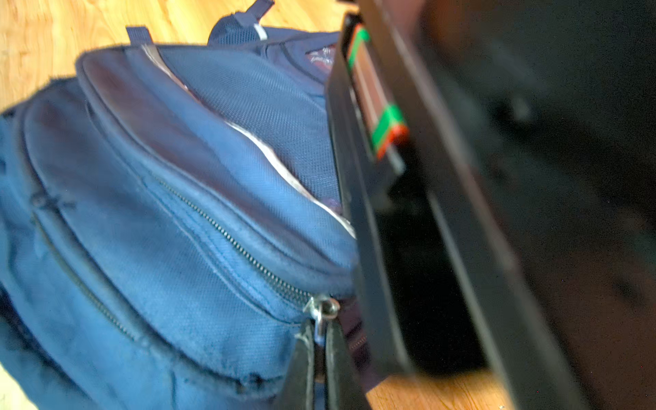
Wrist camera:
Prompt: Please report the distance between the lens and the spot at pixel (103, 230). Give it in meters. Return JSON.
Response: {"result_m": 0.106}

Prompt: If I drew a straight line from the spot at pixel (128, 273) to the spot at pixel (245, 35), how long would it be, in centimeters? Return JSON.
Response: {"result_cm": 36.7}

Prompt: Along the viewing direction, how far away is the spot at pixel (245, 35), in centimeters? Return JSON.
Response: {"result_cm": 35.3}

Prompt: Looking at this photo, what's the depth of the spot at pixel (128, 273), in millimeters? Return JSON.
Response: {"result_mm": 100}

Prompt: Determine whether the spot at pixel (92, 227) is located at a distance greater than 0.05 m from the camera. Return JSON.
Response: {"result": true}

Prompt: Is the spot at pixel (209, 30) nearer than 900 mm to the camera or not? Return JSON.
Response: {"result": true}

